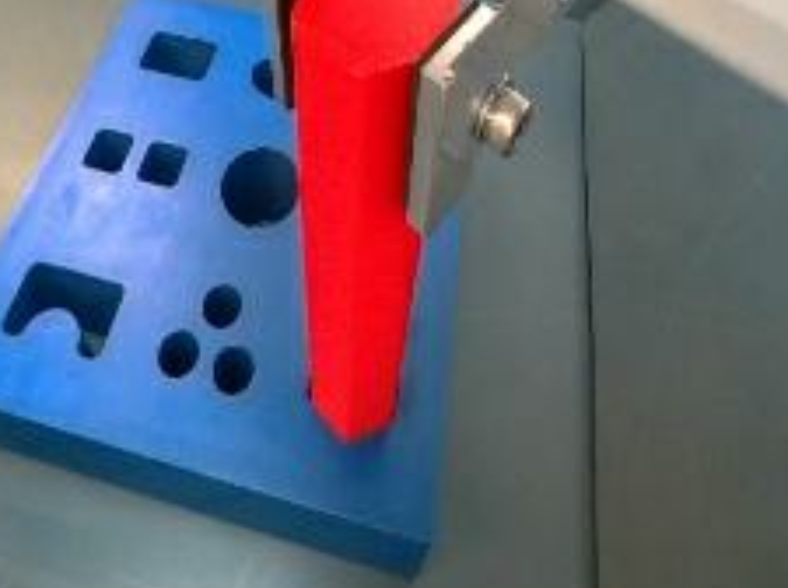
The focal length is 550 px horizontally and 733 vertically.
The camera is 10.9 inches above the tabletop.
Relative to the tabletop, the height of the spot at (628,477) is 0.8 inches.
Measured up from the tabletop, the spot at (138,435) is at 2.0 inches.
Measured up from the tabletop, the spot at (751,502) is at 2.3 inches.
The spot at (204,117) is 2.0 inches above the tabletop.
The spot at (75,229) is 2.0 inches above the tabletop.
